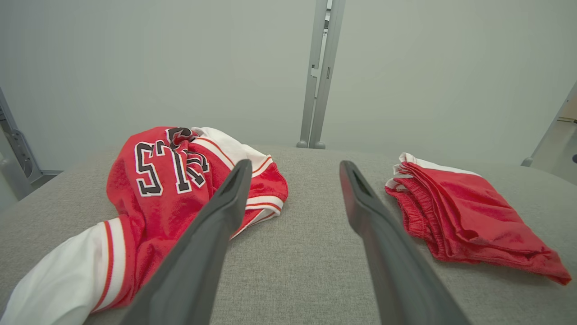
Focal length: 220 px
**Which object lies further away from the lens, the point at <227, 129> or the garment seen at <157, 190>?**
The point at <227, 129>.

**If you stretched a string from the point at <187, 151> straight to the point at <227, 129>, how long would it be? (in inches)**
Roughly 20.6 in.

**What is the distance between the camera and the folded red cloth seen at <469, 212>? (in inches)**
Roughly 9.0 in.

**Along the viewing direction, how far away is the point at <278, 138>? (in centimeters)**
Roughly 80.6 cm.

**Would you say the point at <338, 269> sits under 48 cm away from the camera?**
Yes.

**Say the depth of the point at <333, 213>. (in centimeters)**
Roughly 29.2 cm.

